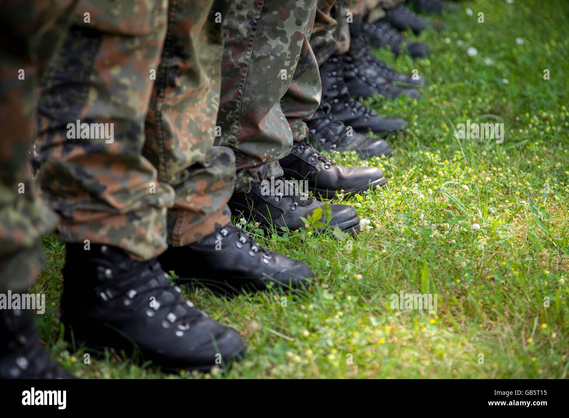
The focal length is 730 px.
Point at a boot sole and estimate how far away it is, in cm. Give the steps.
Pixel: (132, 348)
Edges: (64, 336), (238, 361)
Size in the image = sqrt((238 - 64)**2 + (361 - 336)**2) = 176 px
Actual size ~ 27.9 cm
Distance from the camera = focal length * actual size / size in the image = 730 * 27.9 / 176 = 115.7 cm
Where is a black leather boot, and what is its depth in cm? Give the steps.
Pixel: (138, 311)
Edges: (63, 272), (232, 359)
Size in the image = sqrt((232 - 63)**2 + (359 - 272)**2) = 190 px
Actual size ~ 29.6 cm
Distance from the camera = focal length * actual size / size in the image = 730 * 29.6 / 190 = 113.7 cm
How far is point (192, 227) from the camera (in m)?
1.248
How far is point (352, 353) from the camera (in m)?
1.165
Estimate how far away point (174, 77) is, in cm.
114.7
